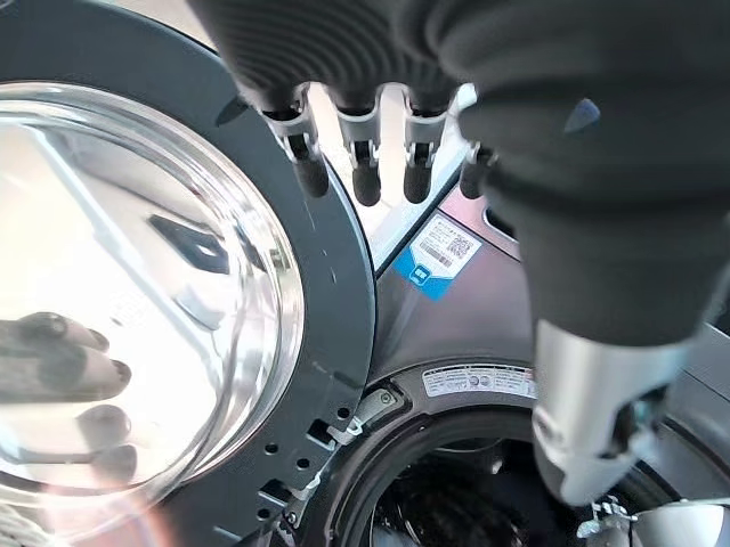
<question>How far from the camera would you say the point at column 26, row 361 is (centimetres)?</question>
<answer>22 cm.</answer>
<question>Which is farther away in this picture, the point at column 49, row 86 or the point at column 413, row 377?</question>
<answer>The point at column 413, row 377.</answer>
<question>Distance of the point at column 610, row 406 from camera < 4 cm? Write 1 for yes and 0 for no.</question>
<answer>0</answer>
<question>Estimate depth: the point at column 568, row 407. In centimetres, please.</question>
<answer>7 cm.</answer>
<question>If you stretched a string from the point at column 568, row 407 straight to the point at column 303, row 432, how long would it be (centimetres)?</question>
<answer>25 cm.</answer>
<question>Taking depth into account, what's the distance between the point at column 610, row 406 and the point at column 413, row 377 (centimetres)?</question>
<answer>26 cm.</answer>
